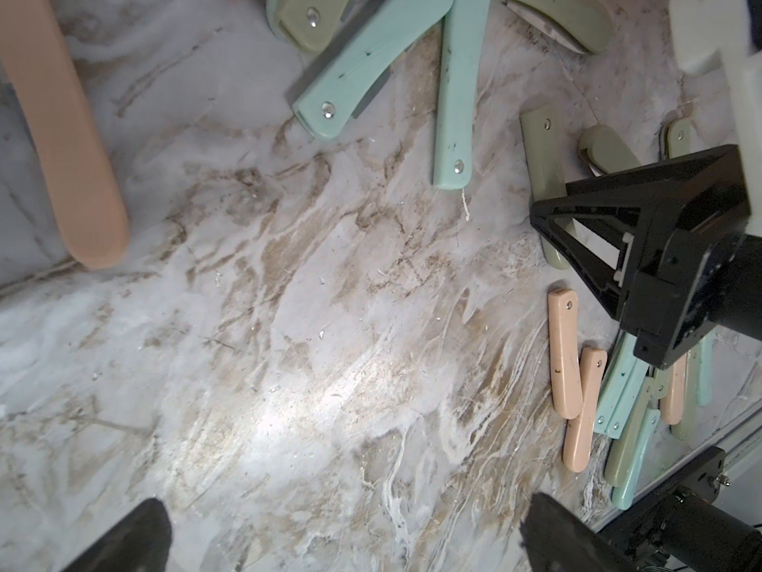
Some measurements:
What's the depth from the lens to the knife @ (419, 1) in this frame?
~7 inches.
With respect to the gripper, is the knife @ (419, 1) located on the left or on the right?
Right.
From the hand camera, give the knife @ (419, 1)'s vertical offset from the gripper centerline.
Up 5 inches.
